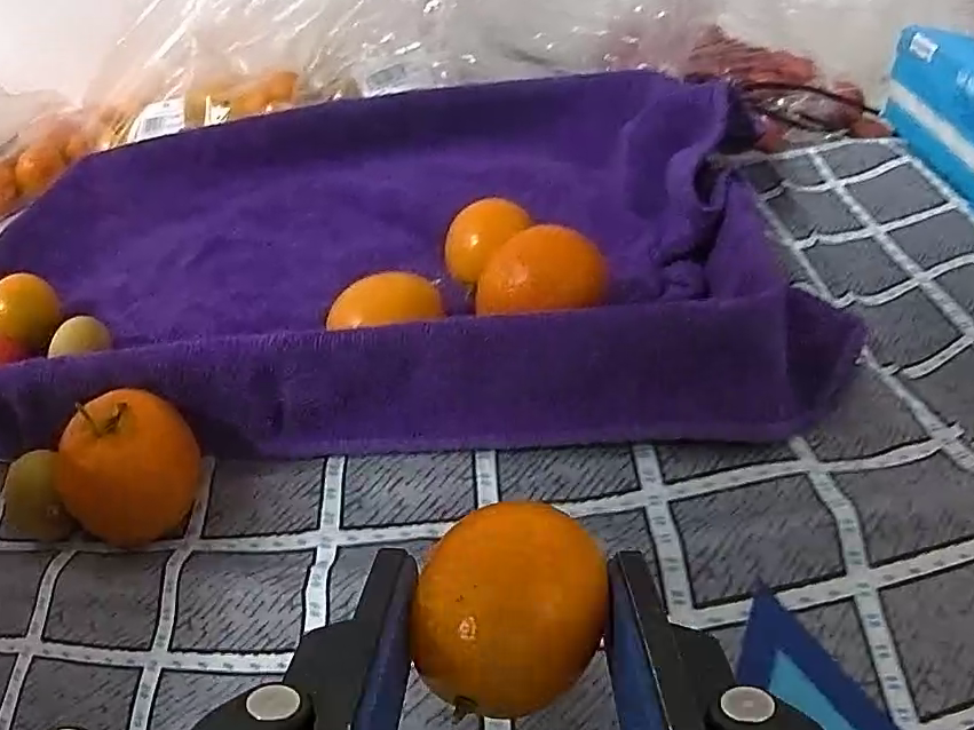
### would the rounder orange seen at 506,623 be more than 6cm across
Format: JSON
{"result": false}

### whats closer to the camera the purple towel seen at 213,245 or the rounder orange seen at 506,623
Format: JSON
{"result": "rounder orange"}

